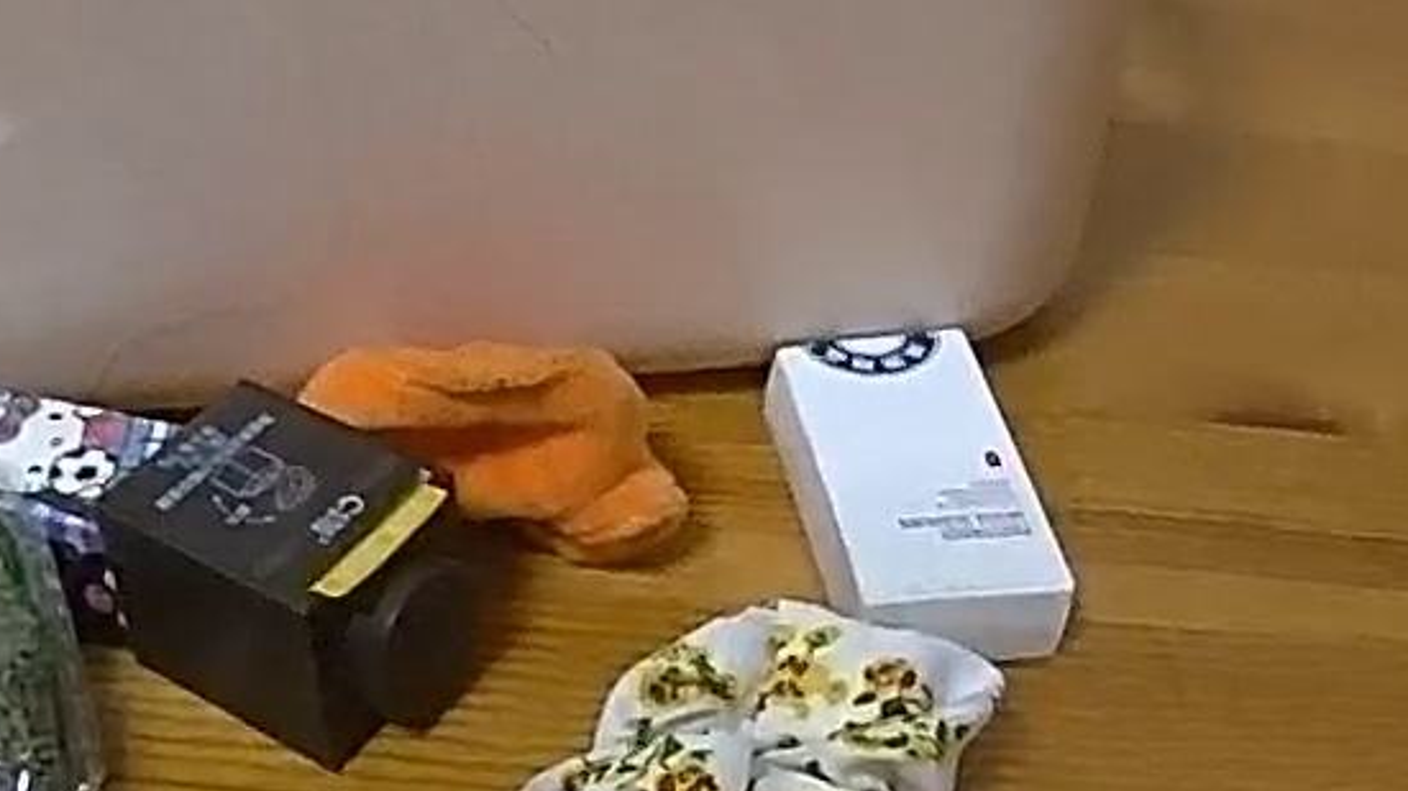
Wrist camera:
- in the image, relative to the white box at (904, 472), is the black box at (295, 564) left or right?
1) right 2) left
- 2) left
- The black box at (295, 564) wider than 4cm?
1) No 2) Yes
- 2) Yes
